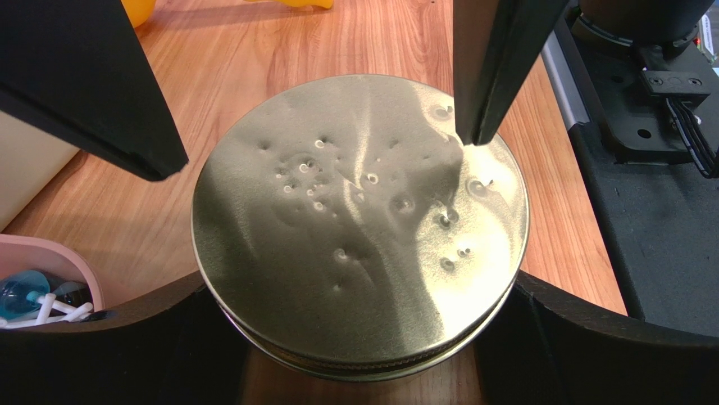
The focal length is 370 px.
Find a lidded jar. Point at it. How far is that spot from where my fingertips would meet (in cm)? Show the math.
Where the fingertips would meet: pixel (362, 252), depth ≈ 14.9 cm
Lidded jar: pixel (358, 220), depth ≈ 8.4 cm
Ahead = object depth − fingertip depth = 8.4 − 14.9 = -6.5 cm
Right of the fingertips ≈ -0.1 cm
Down from the fingertips ≈ -1.6 cm
Distance = √(ahead² + right² + down²) = √((-6.5)² + (-0.1)² + (-1.6)²) = 6.7 cm
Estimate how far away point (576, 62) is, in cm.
21.2
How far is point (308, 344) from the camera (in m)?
0.071
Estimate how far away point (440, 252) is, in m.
0.080
